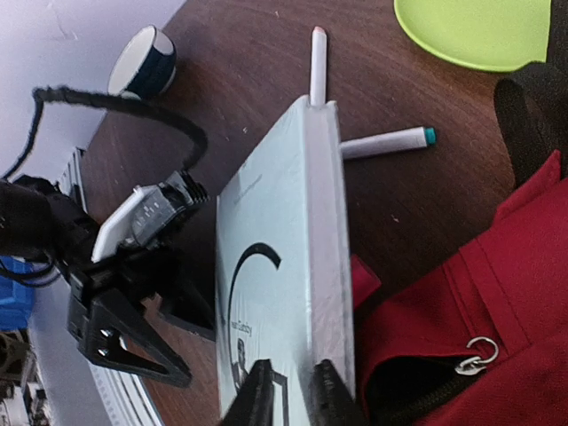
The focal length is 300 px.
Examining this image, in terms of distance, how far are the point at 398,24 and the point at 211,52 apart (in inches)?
9.15

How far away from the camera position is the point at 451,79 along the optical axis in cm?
18.1

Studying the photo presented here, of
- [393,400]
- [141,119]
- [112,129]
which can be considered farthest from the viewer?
[112,129]

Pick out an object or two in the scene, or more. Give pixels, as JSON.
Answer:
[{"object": "zip ring", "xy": [479, 352]}]

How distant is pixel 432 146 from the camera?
0.595 feet

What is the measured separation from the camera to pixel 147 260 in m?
0.211

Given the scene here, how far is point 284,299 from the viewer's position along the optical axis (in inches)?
4.36

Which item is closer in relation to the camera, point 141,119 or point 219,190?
point 219,190

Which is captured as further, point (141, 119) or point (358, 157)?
point (141, 119)

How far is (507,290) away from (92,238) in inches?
10.76

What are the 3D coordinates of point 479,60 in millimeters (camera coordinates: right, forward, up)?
(135, 164, 106)

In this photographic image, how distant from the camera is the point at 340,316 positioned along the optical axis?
0.095 m

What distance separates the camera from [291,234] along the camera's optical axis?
0.361ft

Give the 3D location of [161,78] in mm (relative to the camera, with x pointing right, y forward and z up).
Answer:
(-164, 340, 171)

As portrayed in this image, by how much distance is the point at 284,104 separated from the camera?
253 mm

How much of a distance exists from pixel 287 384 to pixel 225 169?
209 mm

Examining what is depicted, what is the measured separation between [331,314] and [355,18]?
26.0 centimetres

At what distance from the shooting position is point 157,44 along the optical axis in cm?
31.6
